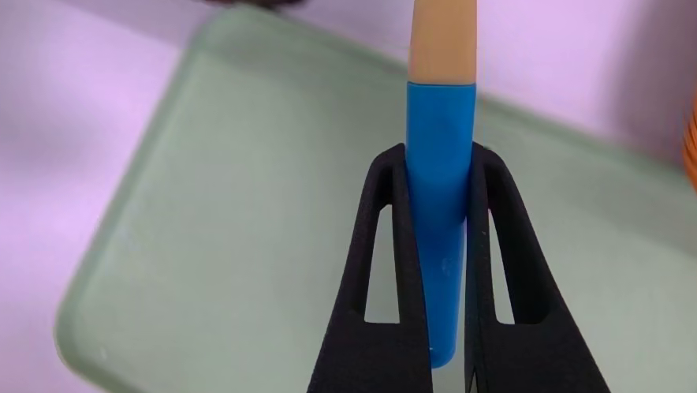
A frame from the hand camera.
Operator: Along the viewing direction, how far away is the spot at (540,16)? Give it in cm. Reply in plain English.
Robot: The scene depth at the spot at (540,16) is 32 centimeters.
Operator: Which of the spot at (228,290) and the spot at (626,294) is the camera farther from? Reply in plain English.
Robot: Checking the spot at (228,290) against the spot at (626,294), the farther from the camera turns out to be the spot at (228,290).
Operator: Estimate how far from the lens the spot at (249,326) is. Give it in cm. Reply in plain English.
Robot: The range from the camera to the spot at (249,326) is 33 centimeters.
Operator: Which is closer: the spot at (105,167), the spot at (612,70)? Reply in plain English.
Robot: Weighing the spot at (105,167) against the spot at (612,70) for camera distance, the nearer is the spot at (612,70).
